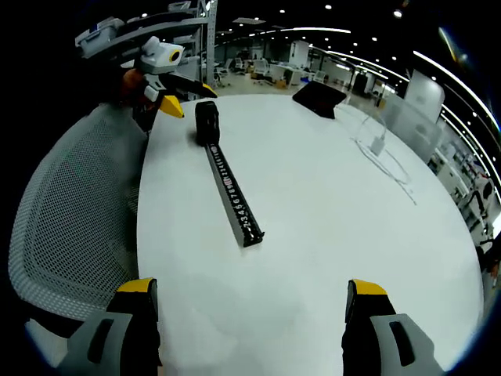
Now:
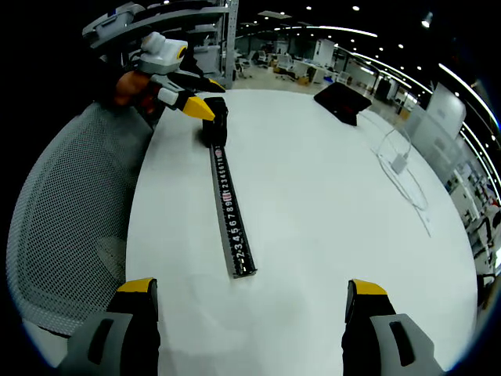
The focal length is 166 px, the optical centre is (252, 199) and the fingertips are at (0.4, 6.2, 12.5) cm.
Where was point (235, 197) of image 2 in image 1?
[235, 182]
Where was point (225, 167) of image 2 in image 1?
[222, 159]
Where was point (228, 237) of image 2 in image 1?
[235, 218]
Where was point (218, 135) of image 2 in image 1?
[211, 135]
